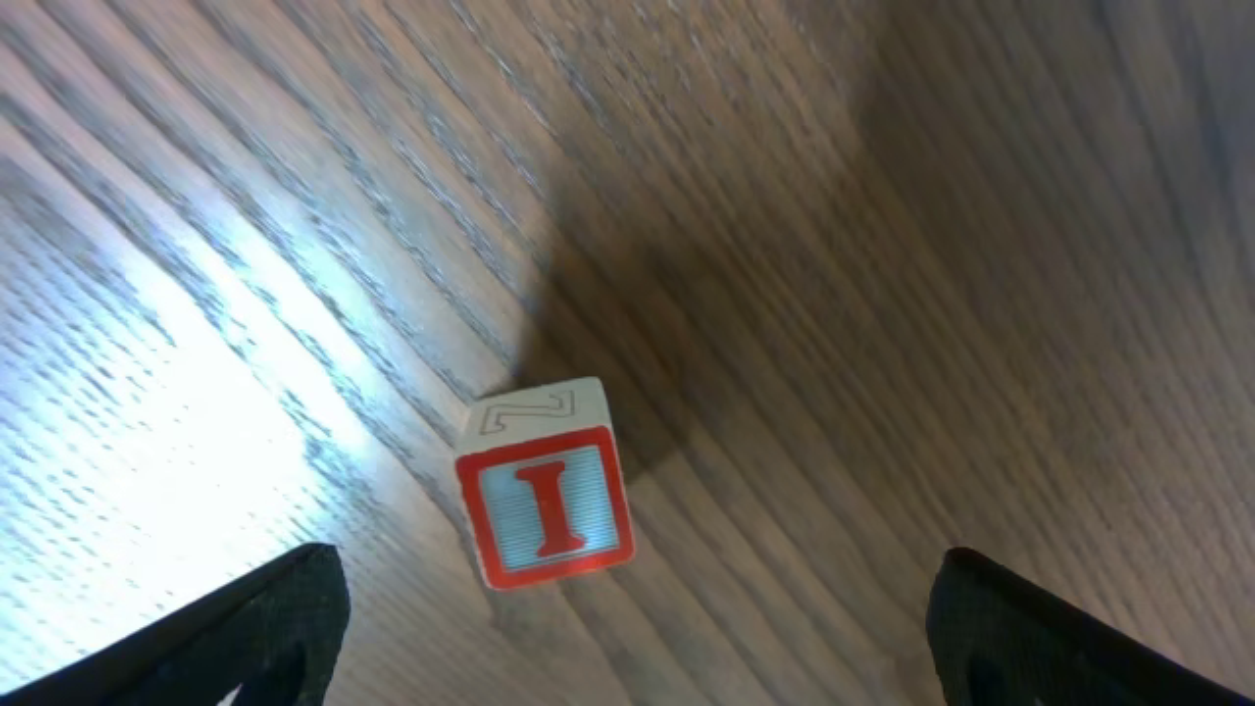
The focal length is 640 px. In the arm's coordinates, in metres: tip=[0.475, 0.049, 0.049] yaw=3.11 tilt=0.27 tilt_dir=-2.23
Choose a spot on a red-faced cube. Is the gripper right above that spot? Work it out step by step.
Red-faced cube: at (538, 457)
Going straight down, the gripper lands at: (604, 495)
Gap right in the picture ≈ -0.012 m
Gap up in the picture ≈ 0.008 m
Picture right, in the arm's axes = (cos(yaw), sin(yaw)) = (cos(3.11), sin(3.11)) = (-1.000, 0.032)
Picture up, in the arm's axes = (-sin(yaw), cos(yaw)) = (-0.032, -1.000)
Move = gap right × picture right + gap up × picture up = -0.012 × (-1.000, 0.032) + 0.008 × (-0.032, -1.000) = (0.012, -0.008) m
Target = tip + move = (0.475, 0.049) + (0.012, -0.008) = (0.487, 0.041) m
Distance to move = √(0.012² + (-0.008)²) = 0.014 m
Lined up (within 0.02 m)? 0.014 < 0.02, so yes
